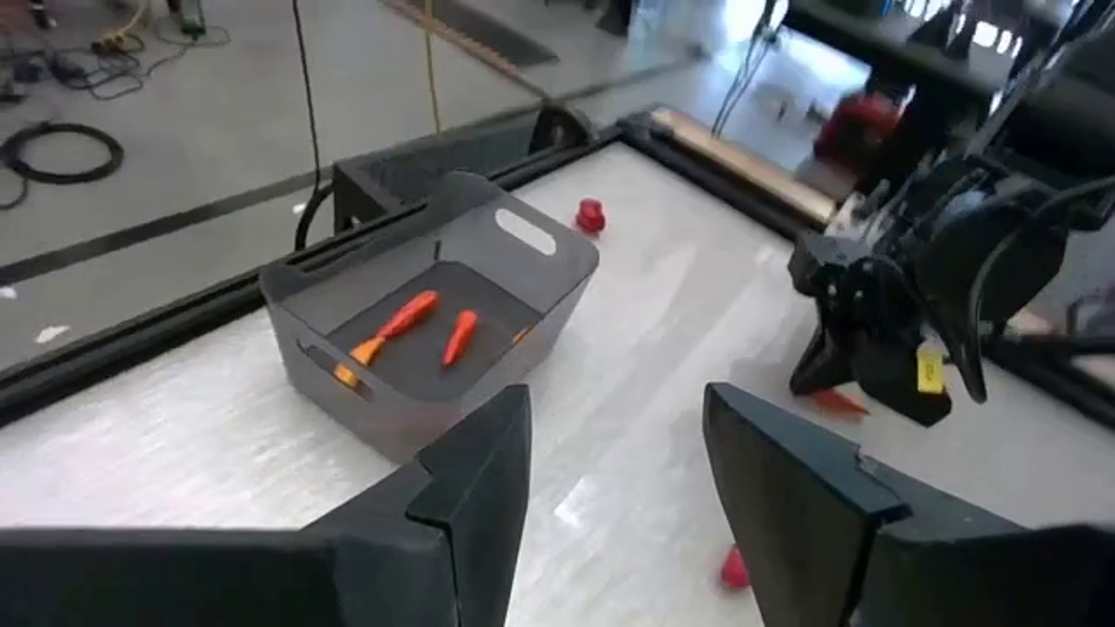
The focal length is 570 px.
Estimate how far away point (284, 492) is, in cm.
31.1
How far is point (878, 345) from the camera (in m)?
0.379
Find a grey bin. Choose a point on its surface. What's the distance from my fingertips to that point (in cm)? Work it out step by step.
Where the fingertips would meet: at (614, 418), depth: about 11.0 cm
Grey bin: at (443, 312), depth: about 43.5 cm
Forward = object depth - fingertip depth = 43.5 - 11.0 = 32.5 cm
Right of the fingertips: about -10.1 cm
Down from the fingertips: about -2.4 cm
Straight-line distance = sqrt(forward^2 + right^2 + down^2) = sqrt(32.5^2 + (-10.1)^2 + (-2.4)^2) = 34.1 cm
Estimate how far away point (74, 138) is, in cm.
180.6
